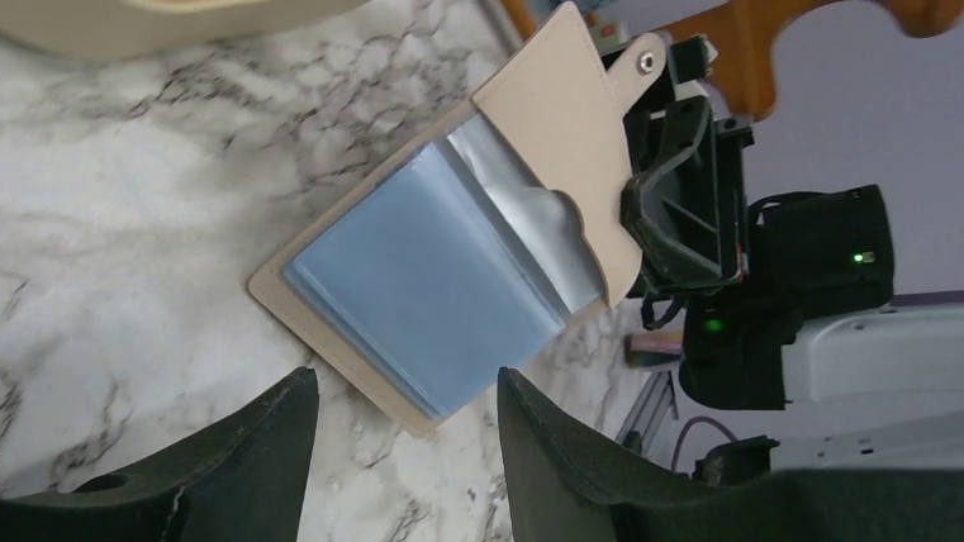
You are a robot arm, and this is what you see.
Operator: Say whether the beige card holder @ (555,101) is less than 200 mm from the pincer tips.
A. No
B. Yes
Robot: B
